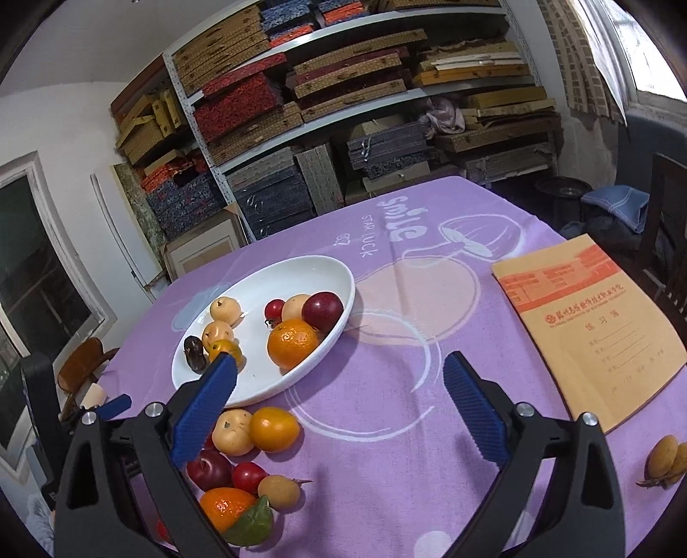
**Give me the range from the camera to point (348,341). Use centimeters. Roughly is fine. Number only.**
27

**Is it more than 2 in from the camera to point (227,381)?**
yes

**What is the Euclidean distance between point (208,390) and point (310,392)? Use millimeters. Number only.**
156

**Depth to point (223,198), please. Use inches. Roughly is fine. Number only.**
55

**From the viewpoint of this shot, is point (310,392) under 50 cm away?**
yes

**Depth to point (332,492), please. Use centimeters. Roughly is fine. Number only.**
14

